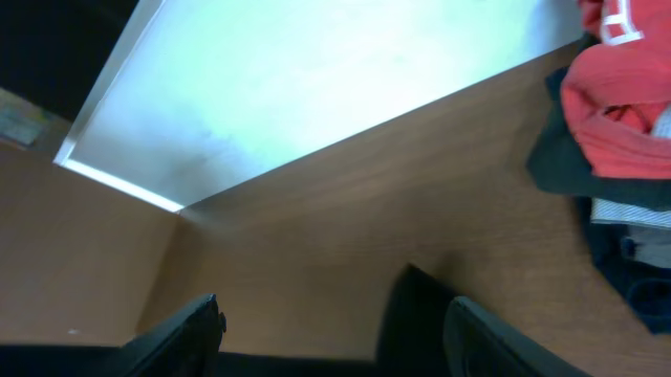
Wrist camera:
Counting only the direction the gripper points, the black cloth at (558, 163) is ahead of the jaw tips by 18.9 cm.
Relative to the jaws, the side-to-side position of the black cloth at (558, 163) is 18.4 cm right.
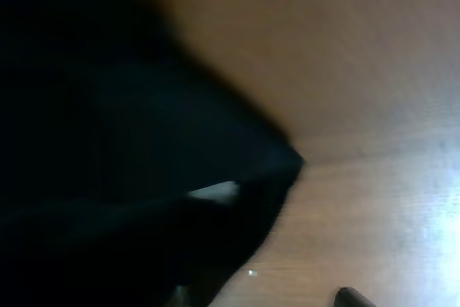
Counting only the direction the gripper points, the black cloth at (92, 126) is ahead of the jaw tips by 12.1 cm.
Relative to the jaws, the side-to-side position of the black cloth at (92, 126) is 10.0 cm left.
